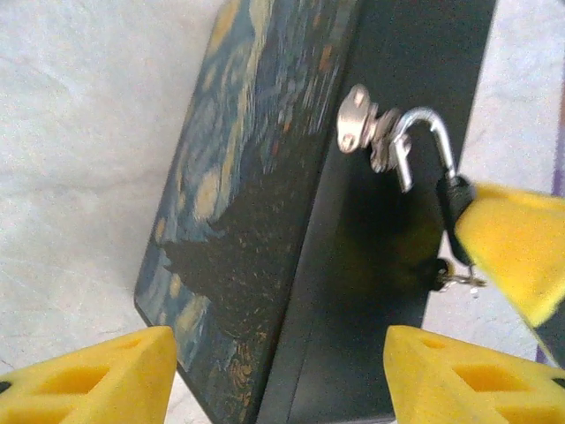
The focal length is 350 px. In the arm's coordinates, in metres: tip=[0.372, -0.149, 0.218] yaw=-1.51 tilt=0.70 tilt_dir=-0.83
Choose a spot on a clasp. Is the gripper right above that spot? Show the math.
Clasp: pixel (357, 119)
Going straight down, the gripper lands at: (135, 253)
Error right in the picture ≈ 0.042 m
Error up in the picture ≈ 0.067 m
Picture right, in the arm's axes = (cos(yaw), sin(yaw)) = (cos(-1.51), sin(-1.51)) = (0.061, -0.998)
Picture up, in the arm's axes = (-sin(yaw), cos(yaw)) = (0.998, 0.061)
Move = error right · picture right + error up · picture up = 0.042 · (0.061, -0.998) + 0.067 · (0.998, 0.061) = (0.069, -0.038) m
Goal = tip + move = (0.372, -0.149) + (0.069, -0.038) = (0.441, -0.187) m
Length of the move = √(0.069² + (-0.038)²) = 0.079 m
Lined up (within 0.02 m)? 0.079 ≥ 0.02, so no
